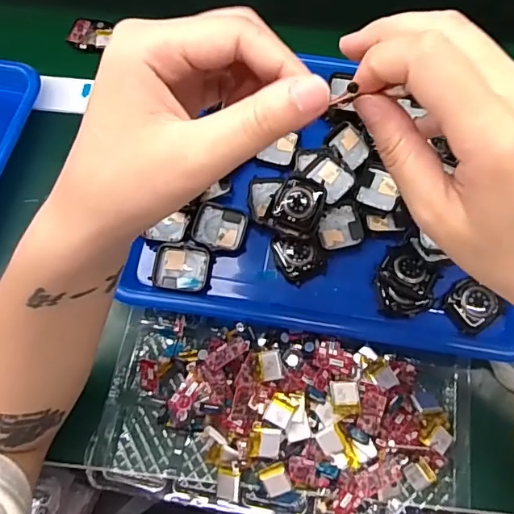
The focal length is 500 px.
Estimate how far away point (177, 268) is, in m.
0.388
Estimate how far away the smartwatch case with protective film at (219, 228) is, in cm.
40.6
